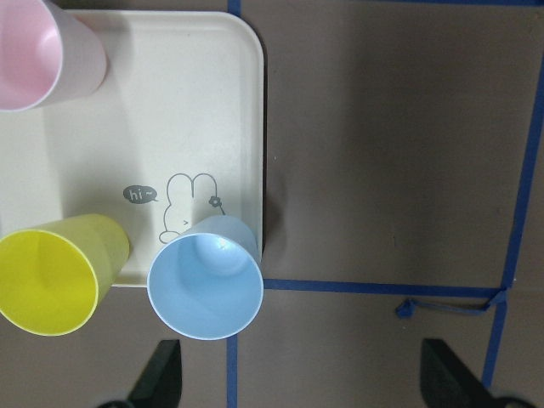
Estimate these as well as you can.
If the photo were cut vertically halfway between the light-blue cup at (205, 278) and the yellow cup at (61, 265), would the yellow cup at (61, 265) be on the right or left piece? Left.
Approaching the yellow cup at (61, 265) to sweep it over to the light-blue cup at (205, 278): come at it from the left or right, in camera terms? Left.
